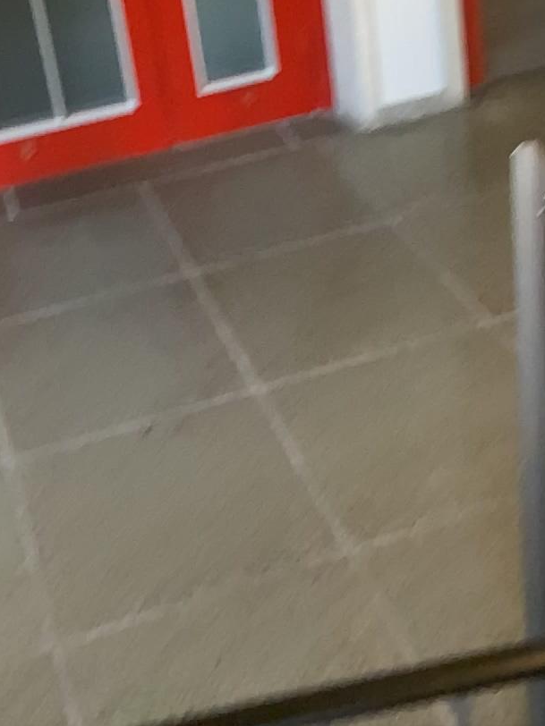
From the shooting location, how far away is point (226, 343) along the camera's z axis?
13.2 ft

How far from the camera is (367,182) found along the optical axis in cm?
478

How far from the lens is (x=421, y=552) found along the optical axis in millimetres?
3231

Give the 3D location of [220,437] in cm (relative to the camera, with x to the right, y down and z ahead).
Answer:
(-13, 19, 367)

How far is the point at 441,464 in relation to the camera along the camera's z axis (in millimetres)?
3479

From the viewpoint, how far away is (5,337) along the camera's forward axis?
4216mm

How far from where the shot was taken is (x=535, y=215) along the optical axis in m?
1.91

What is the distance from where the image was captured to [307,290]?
4.23 meters

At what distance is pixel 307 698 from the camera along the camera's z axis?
1253 mm

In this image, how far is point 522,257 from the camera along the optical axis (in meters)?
1.95
